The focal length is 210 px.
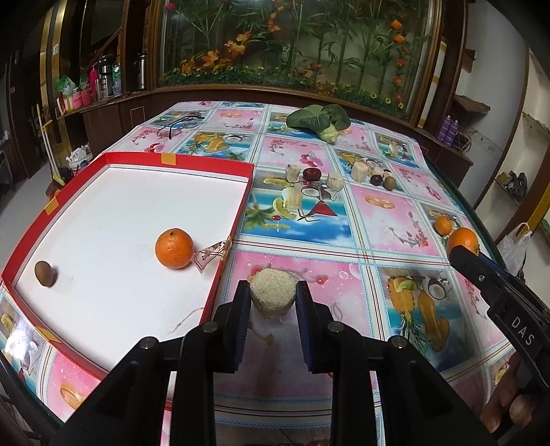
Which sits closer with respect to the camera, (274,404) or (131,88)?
(274,404)

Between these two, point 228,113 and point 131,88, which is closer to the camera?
point 228,113

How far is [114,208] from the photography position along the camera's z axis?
19.9 cm

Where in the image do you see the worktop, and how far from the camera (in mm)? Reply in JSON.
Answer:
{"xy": [395, 223], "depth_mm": 253}

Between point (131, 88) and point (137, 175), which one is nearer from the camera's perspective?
point (137, 175)

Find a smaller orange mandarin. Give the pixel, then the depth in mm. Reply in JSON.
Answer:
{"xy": [174, 248], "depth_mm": 146}

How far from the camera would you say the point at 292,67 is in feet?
3.21

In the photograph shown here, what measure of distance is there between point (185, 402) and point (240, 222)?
18.7 cm

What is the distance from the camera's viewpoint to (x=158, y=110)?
1.07 m

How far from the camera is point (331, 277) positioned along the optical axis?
0.602ft

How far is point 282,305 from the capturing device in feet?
0.36

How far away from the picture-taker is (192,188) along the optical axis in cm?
24.2

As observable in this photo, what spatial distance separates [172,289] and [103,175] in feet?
0.80

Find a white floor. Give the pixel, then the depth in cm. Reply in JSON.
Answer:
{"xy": [154, 200], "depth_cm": 21.7}

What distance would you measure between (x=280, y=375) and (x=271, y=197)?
193 mm

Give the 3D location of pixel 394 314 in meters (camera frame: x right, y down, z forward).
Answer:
(0.111, 0.075, 0.160)

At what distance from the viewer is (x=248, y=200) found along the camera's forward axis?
243 mm

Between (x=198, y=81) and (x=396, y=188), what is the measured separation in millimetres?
1263

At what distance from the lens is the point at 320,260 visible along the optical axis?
196mm

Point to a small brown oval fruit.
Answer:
[45, 273]

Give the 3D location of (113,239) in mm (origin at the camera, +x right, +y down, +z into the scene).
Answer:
(-160, 8, 169)
